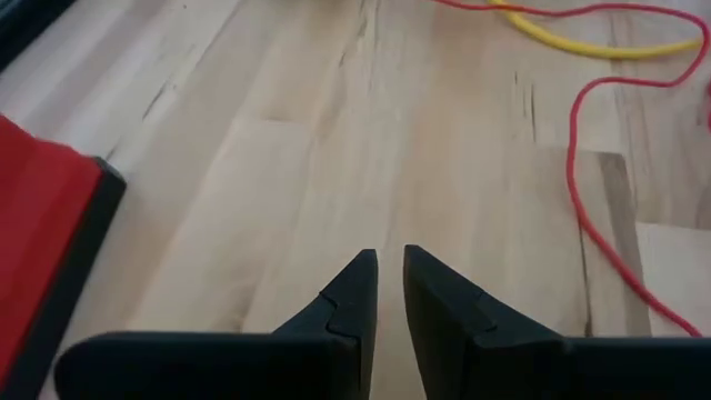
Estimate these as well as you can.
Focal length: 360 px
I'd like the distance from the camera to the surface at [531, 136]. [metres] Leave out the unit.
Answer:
0.155
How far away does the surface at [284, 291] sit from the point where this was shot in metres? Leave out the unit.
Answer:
0.132
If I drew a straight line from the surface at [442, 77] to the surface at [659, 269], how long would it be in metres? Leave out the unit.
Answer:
0.120
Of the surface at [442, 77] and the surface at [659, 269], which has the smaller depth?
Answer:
surface at [659, 269]
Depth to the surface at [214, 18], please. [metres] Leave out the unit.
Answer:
0.234
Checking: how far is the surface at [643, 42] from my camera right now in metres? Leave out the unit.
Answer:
0.175
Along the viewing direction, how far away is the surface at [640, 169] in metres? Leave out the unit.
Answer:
0.140
